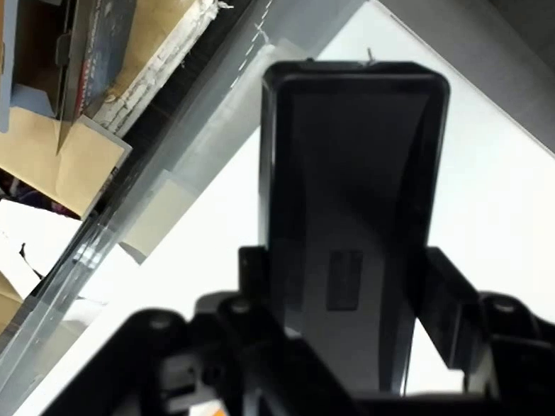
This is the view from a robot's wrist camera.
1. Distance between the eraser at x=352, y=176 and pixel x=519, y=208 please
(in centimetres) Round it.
18 centimetres
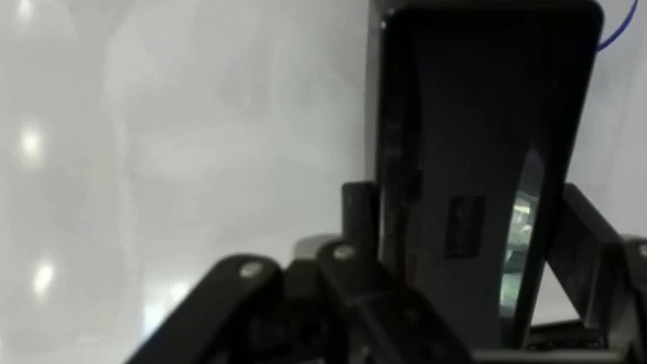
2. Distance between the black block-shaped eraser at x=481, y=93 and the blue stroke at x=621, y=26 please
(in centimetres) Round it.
9 centimetres
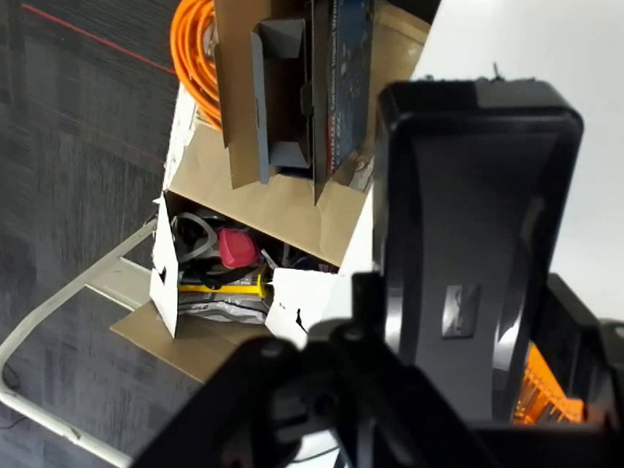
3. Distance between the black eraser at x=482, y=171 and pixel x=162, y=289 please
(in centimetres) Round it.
120 centimetres
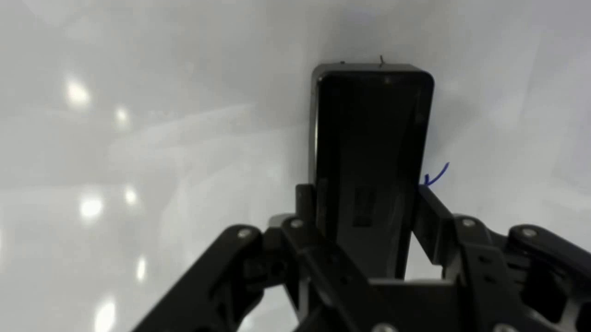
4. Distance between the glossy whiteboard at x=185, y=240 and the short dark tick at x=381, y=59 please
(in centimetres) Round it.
14 centimetres
